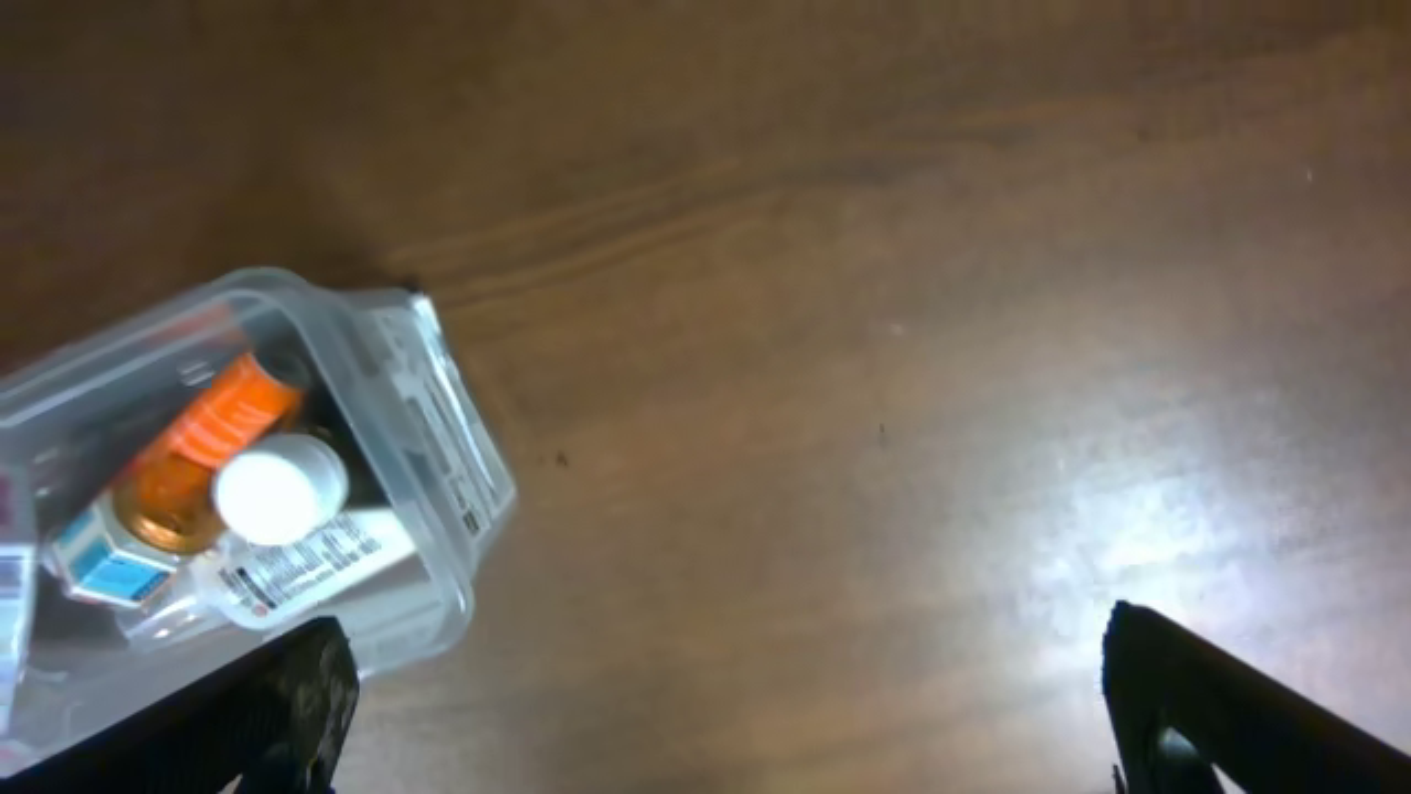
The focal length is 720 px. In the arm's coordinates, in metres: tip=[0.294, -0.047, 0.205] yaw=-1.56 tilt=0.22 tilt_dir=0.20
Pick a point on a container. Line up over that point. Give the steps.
Container: at (400, 400)
Where the gripper would land: (724, 371)
Gap right in the picture ≈ -0.108 m
Gap up in the picture ≈ 0.002 m
Picture right, in the arm's axes = (cos(yaw), sin(yaw)) = (cos(-1.56), sin(-1.56)) = (0.011, -1.000)
Picture up, in the arm's axes = (-sin(yaw), cos(yaw)) = (1.000, 0.011)
Move = gap right × picture right + gap up × picture up = -0.108 × (0.011, -1.000) + 0.002 × (1.000, 0.011) = (0.001, 0.108) m
Goal = tip + move = (0.294, -0.047) + (0.001, 0.108) = (0.295, 0.061) m
Length of the move = √(0.001² + 0.108²) = 0.108 m
Lined up before moving (within 0.02 m)? 0.108 ≥ 0.02, so no
